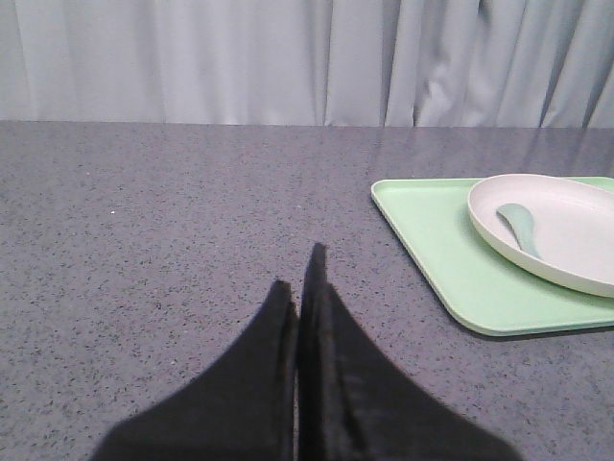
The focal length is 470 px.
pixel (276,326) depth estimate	9.6 centimetres
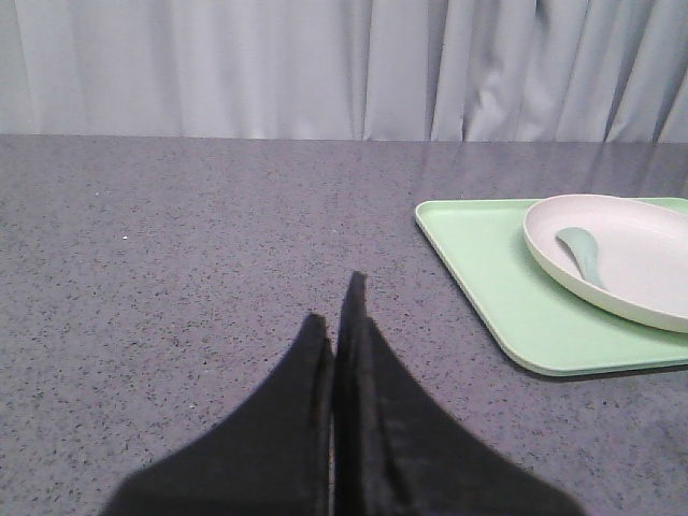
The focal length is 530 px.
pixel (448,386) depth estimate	36.1 centimetres
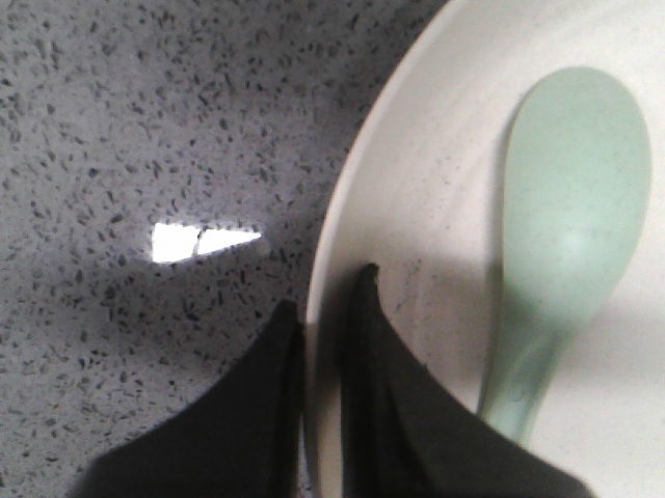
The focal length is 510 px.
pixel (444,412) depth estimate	7.6 centimetres
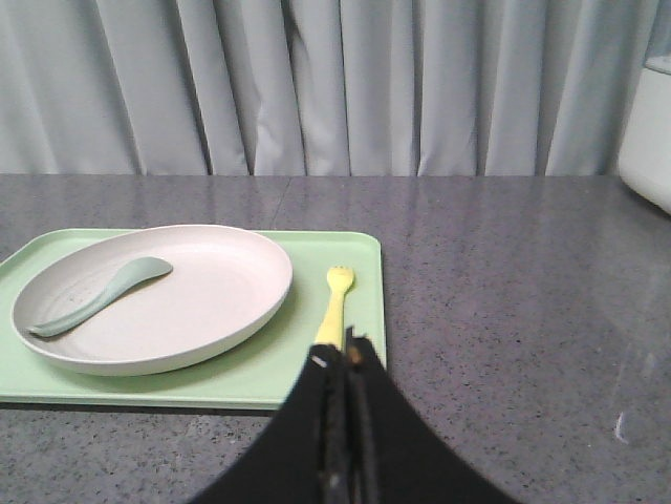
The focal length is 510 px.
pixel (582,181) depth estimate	75.6 centimetres
